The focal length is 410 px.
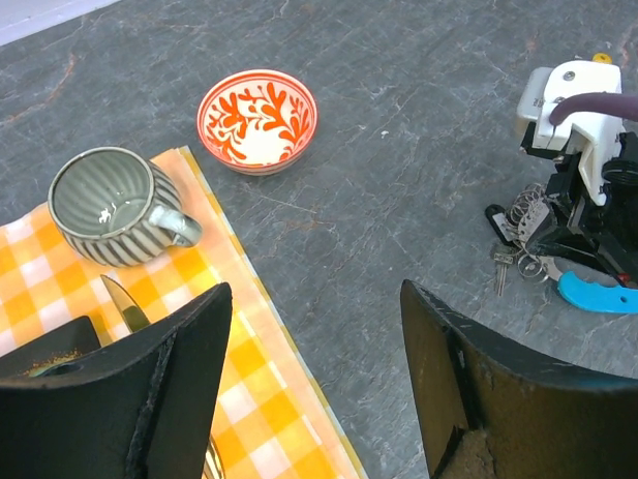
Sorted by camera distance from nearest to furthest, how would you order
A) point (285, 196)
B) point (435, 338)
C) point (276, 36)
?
point (435, 338), point (285, 196), point (276, 36)

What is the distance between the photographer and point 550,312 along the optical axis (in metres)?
0.371

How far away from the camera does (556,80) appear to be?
225 millimetres

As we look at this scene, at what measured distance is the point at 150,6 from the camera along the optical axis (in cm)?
51.8

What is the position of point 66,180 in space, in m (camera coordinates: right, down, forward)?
(-0.215, -0.050, 0.344)

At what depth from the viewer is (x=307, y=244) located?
39.7 cm

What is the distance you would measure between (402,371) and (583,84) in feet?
0.824

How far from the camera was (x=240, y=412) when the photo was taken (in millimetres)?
337

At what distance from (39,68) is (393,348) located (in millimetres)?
515

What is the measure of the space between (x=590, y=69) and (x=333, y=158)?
0.250 meters

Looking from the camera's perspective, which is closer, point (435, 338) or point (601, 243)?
point (435, 338)

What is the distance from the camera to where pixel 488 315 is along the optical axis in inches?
14.59

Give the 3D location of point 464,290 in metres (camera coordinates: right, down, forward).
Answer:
(0.137, 0.048, 0.379)

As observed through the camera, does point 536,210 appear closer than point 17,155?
Yes

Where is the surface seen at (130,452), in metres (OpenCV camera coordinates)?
(-0.034, 0.038, 0.072)

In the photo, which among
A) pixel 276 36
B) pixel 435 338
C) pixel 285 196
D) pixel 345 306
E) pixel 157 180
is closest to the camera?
pixel 435 338

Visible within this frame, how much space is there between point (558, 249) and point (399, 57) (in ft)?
0.963

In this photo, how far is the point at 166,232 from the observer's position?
1.154 feet

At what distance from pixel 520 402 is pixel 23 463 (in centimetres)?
7.0

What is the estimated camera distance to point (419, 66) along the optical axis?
480mm

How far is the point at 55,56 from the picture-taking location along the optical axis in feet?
1.599

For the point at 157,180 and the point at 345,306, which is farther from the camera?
the point at 345,306

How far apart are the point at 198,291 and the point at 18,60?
15.01 inches
